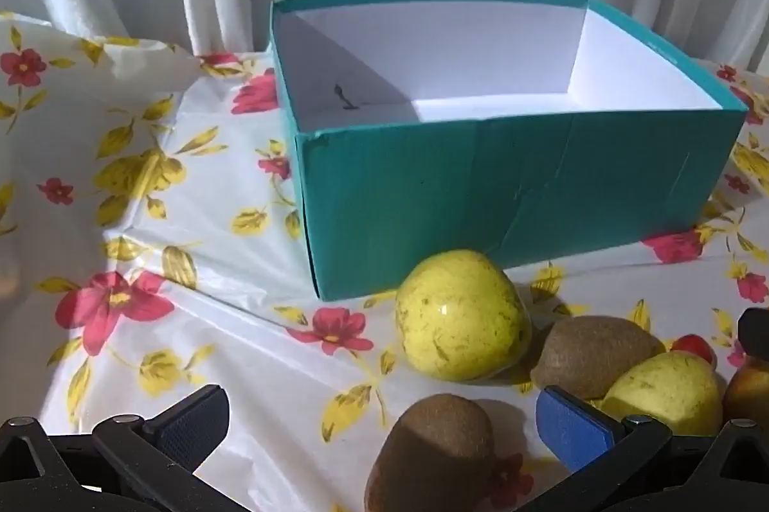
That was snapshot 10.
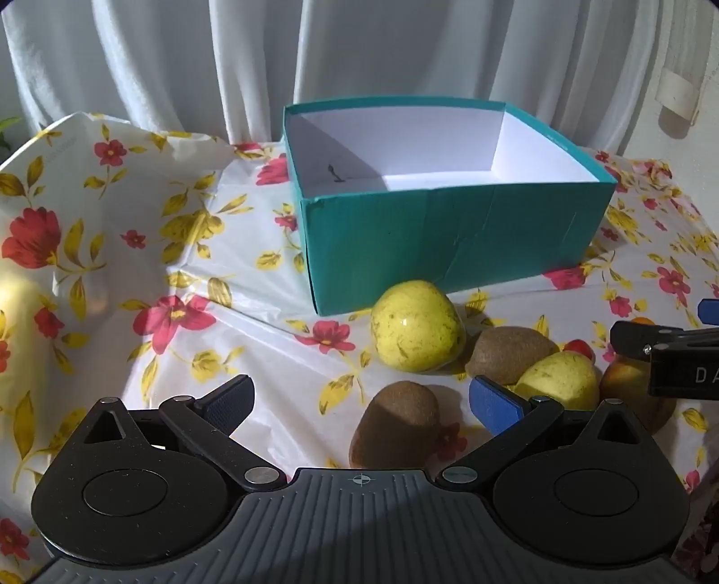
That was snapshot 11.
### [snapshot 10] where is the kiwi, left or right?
right

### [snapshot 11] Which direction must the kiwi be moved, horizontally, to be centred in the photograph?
left

